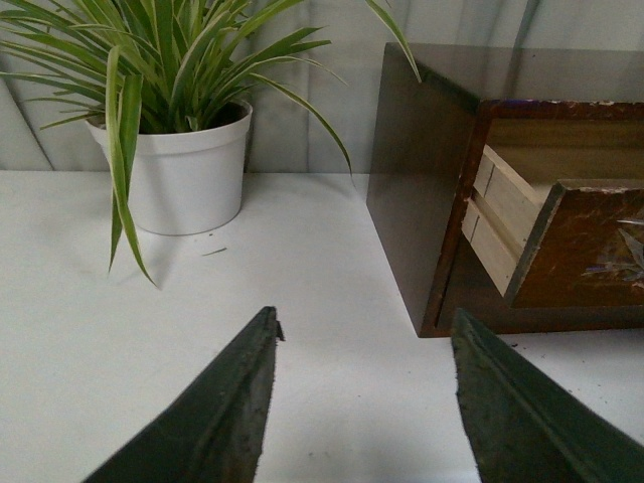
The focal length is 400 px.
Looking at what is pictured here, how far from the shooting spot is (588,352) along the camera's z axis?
350 millimetres

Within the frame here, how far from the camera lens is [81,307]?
0.367 m

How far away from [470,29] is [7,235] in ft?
2.020

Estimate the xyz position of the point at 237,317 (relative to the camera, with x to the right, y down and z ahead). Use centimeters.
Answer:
(-7.7, 6.5, 36.9)

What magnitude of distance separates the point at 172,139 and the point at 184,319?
172 millimetres

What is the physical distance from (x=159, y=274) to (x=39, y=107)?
338 mm

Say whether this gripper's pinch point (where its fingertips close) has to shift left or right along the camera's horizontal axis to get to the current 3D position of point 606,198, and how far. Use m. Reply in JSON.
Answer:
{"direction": "right", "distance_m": 0.121}

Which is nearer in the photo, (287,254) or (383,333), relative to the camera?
(383,333)

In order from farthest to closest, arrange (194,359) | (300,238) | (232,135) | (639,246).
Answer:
1. (300,238)
2. (232,135)
3. (194,359)
4. (639,246)

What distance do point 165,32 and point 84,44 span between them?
90 mm

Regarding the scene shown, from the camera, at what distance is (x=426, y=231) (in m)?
0.328

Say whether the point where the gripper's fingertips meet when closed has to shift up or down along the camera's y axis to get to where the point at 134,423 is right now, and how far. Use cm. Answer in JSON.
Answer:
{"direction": "down", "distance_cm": 10.1}

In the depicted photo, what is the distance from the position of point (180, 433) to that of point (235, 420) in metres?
0.013

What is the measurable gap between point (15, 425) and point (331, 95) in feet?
1.593

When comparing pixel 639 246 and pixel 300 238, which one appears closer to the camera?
pixel 639 246

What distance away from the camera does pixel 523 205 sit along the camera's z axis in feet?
0.695

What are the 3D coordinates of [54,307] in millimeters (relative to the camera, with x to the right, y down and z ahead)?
(-245, 55, 365)

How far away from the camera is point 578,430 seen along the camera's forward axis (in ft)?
0.206

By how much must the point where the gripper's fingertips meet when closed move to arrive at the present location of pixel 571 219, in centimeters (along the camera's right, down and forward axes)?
(10.9, -3.4, 8.6)

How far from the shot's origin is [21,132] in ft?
1.857

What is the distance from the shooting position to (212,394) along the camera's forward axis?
6.9 centimetres

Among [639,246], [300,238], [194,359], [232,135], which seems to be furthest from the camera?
[300,238]

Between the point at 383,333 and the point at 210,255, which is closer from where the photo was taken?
the point at 383,333

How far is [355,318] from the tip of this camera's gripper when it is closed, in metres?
0.277

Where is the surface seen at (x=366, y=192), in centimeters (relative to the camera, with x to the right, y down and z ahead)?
(6.7, -8.1, 59.8)

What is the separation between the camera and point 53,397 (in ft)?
0.947

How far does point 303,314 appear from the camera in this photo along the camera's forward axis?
0.375m
